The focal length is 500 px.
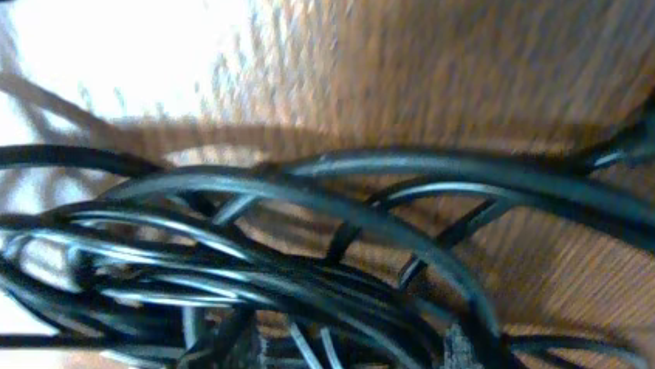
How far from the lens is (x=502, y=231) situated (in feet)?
0.318

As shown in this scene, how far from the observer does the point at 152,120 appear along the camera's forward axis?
8.6 centimetres

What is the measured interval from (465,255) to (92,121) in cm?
7.6

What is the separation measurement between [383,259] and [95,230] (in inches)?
2.32

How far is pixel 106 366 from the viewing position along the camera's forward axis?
7.97 inches

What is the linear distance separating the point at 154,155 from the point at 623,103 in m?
0.077

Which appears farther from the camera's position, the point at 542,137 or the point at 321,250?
the point at 321,250

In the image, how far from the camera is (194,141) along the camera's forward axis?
8.7 cm

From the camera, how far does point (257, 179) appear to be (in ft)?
0.274

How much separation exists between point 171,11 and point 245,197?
1.29 inches

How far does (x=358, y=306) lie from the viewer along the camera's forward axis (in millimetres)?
104

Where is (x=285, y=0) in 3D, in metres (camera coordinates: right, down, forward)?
(-0.005, -0.024, 0.064)

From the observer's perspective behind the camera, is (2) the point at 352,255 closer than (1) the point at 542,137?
No

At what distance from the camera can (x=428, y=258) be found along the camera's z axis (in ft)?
0.291

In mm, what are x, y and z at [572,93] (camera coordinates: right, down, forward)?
(36, -13, 70)

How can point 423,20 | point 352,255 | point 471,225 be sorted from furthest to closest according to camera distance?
point 352,255 > point 471,225 > point 423,20

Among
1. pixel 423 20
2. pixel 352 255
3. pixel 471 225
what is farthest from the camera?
pixel 352 255

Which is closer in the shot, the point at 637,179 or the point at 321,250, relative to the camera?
the point at 637,179

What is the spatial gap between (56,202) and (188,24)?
0.197 feet

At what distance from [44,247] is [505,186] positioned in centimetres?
10.0

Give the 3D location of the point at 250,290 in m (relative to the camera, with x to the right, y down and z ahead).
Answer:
(-0.015, 0.021, 0.101)

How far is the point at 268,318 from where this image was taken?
0.443 feet

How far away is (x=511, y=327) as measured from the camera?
0.434ft
